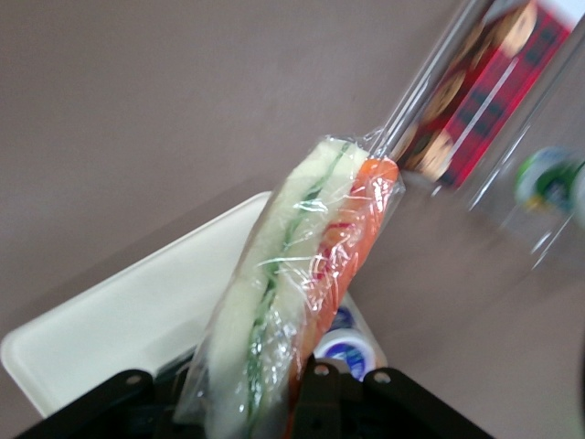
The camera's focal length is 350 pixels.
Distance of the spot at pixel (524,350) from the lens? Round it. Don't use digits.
forty-two centimetres
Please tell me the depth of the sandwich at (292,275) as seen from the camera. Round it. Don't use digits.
thirteen centimetres
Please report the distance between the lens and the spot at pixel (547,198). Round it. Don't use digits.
thirty-one centimetres
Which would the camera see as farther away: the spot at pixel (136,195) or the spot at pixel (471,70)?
the spot at pixel (136,195)
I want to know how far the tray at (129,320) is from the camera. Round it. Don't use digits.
forty centimetres
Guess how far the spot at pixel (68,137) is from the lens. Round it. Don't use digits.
thirty-seven centimetres
